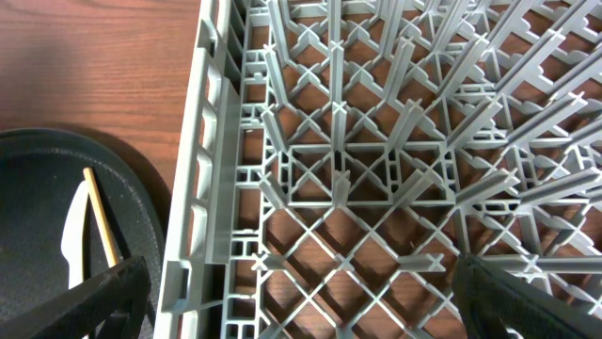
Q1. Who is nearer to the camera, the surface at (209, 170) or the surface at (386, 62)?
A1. The surface at (209, 170).

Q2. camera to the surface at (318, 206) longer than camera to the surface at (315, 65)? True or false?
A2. False.

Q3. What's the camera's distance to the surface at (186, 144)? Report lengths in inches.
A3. Roughly 8 inches.

